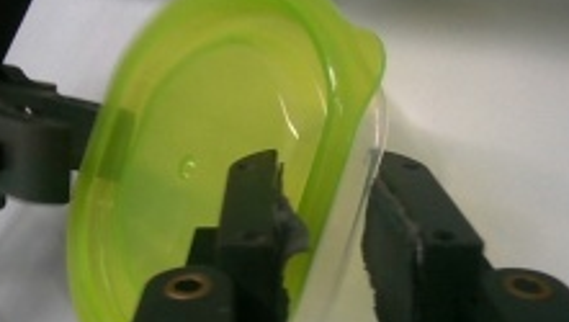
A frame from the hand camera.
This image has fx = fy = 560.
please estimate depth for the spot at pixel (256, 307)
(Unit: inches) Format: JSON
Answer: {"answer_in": 2.9}
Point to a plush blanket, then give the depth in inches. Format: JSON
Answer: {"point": null, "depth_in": null}
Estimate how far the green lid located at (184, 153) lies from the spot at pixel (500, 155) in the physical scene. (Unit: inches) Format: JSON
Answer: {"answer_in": 3.3}
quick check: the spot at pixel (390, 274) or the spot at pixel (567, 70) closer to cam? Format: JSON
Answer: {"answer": "spot at pixel (390, 274)"}
